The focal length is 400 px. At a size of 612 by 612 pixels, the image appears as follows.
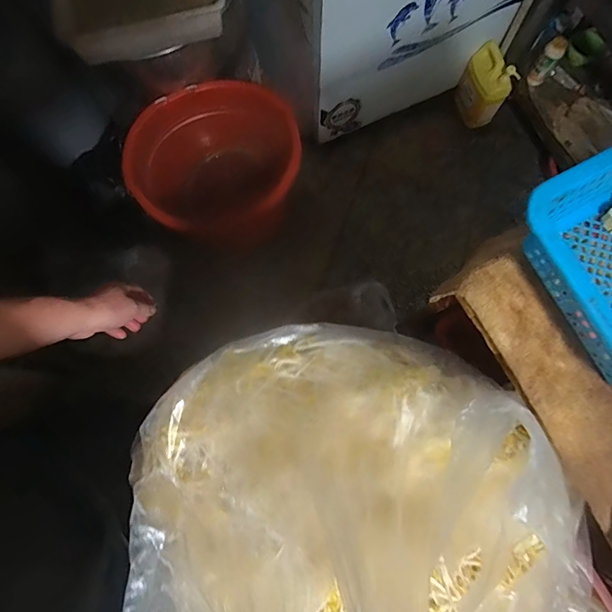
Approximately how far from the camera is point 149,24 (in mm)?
877

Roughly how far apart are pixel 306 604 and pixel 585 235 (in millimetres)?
385

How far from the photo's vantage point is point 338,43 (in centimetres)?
105.7

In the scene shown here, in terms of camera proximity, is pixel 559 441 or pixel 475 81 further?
pixel 475 81

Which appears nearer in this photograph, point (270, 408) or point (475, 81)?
point (270, 408)

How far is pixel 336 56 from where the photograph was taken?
3.600 ft

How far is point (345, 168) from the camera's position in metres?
1.45

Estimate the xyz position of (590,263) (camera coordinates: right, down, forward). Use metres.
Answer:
(0.249, -0.037, 0.350)

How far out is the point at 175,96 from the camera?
106.3 cm

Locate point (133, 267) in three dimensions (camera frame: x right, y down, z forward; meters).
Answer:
(-0.515, -0.115, 1.197)

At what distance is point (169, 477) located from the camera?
41.9 centimetres

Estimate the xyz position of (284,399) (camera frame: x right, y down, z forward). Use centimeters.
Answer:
(-2.3, 10.0, 42.9)

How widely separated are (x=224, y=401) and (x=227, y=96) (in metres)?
0.97

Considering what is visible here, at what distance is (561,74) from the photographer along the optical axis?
52.53 inches

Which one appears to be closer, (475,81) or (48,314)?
(48,314)

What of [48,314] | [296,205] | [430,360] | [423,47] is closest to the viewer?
[430,360]

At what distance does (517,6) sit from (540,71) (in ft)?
0.67

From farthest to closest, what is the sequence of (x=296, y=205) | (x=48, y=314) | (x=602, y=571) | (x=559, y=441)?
(x=296, y=205) → (x=602, y=571) → (x=48, y=314) → (x=559, y=441)

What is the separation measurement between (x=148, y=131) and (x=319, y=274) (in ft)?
2.54

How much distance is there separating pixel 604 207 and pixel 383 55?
1041 mm

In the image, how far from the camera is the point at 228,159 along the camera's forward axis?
4.293ft

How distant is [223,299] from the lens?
1587 mm

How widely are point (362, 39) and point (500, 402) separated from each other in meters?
1.12
